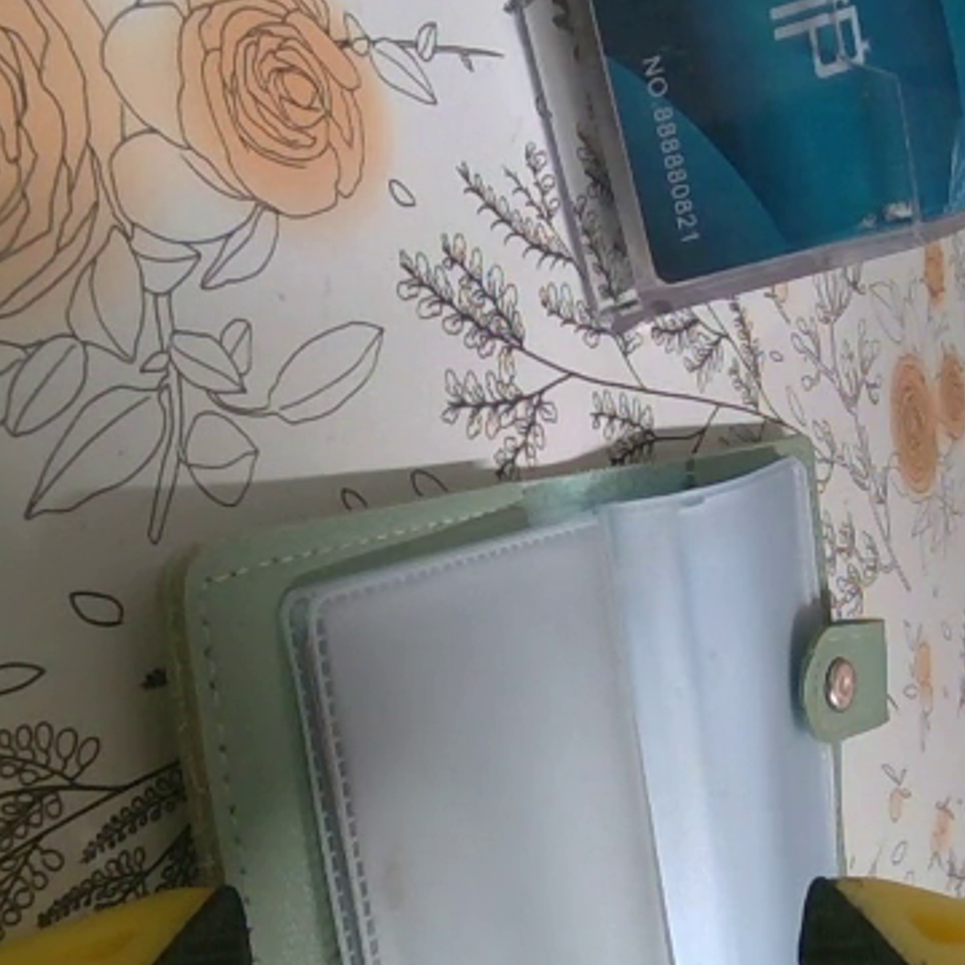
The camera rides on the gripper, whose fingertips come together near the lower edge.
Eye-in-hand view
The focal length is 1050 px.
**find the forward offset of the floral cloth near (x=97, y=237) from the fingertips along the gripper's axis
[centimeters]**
3.2 cm

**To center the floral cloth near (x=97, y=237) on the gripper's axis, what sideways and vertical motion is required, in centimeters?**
4.0 cm to the left / 5.5 cm up

